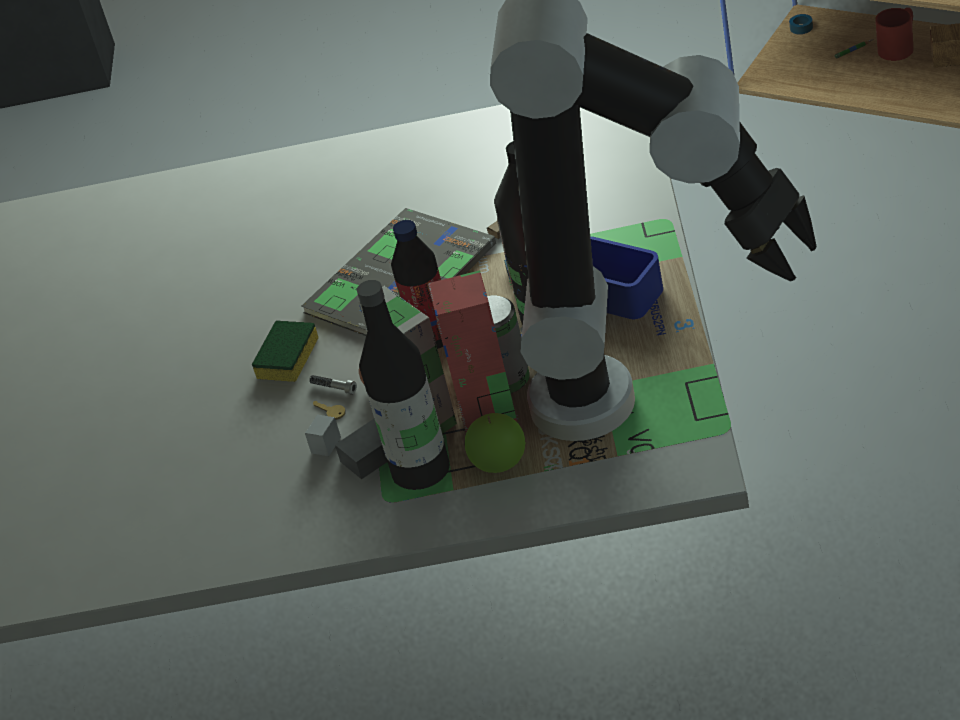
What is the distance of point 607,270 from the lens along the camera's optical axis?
285.3 centimetres

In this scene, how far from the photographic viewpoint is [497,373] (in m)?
2.579

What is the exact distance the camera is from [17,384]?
291.7cm

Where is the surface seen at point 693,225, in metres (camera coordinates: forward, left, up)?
(3.932, -0.405, 0.255)

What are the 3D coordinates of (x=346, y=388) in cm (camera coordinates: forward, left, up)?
(275.8, 17.8, -3.8)

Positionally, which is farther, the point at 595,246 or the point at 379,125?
the point at 379,125

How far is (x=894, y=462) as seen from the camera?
3.374 meters

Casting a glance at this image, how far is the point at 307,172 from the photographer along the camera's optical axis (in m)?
3.176

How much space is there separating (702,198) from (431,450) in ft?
5.095

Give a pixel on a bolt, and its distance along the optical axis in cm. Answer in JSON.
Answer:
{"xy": [335, 384], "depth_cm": 276.9}

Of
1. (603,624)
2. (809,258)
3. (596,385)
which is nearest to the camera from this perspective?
(596,385)

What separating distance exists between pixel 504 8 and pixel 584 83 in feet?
0.412

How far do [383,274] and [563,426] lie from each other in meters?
0.453

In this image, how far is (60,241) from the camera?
3160 mm

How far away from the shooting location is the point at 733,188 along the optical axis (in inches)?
95.08

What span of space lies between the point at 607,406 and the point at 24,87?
2482 mm

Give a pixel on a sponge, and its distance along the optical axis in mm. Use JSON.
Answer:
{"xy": [285, 351], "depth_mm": 2817}

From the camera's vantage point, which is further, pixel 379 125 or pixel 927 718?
pixel 379 125

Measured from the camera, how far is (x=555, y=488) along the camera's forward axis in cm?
256.5
